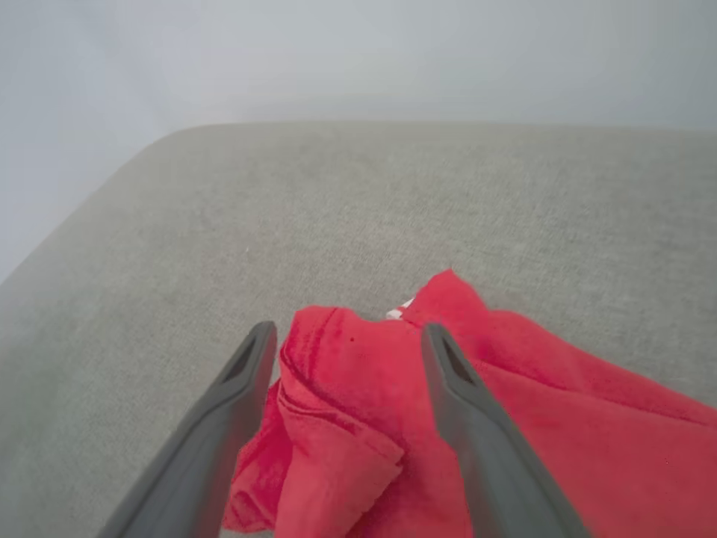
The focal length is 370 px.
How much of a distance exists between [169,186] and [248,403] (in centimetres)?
39.4

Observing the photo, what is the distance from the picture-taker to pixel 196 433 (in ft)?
0.223

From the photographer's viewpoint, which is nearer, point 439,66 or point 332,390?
point 332,390

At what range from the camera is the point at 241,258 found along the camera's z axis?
10.94 inches

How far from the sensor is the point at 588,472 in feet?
0.407

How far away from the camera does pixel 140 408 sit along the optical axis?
22.4 cm

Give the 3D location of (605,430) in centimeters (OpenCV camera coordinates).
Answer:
(8.6, 5.6, 12.9)

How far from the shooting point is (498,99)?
18.38 inches

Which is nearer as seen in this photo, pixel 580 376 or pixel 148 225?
pixel 580 376

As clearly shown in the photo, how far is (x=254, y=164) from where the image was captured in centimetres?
37.7

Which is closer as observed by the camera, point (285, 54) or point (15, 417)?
point (15, 417)

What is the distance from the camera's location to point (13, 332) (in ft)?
1.069

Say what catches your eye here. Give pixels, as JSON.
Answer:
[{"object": "garment", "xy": [390, 403]}]

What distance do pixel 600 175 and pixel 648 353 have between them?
0.422 ft

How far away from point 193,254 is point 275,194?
0.284 feet

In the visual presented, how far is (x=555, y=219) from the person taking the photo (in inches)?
8.80

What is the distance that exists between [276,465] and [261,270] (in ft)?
0.462

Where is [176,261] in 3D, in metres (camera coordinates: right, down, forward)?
(-0.153, -0.007, 0.302)
